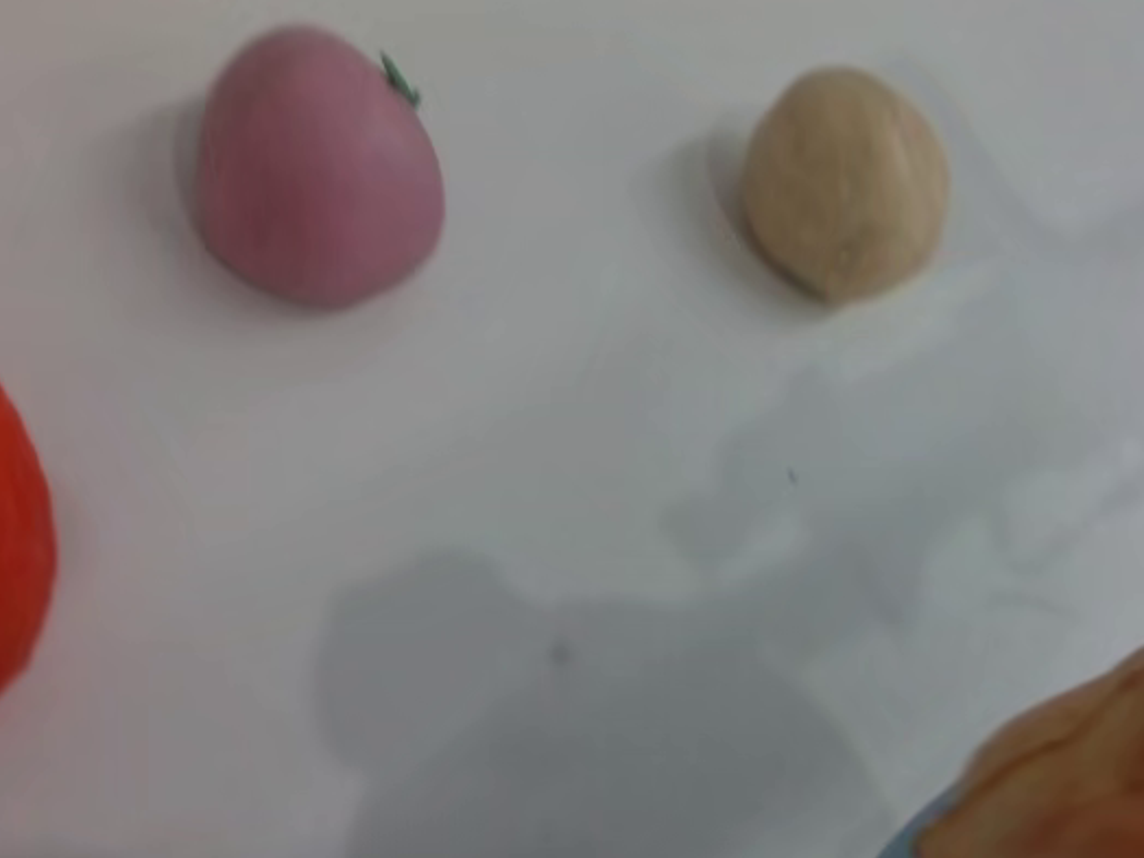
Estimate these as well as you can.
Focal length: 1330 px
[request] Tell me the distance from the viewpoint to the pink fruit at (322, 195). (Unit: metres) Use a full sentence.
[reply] From the viewpoint of this photo, the pink fruit at (322, 195) is 0.298 m away.
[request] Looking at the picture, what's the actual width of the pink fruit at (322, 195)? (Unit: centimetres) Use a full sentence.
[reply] Width-wise, the pink fruit at (322, 195) comes in at 5.6 cm.
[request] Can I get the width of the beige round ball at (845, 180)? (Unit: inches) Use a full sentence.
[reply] To fit around the beige round ball at (845, 180), the fingers should spread 2.4 in.
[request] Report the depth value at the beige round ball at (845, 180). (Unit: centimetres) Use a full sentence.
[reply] The distance between the lens and the beige round ball at (845, 180) is 36.7 cm.
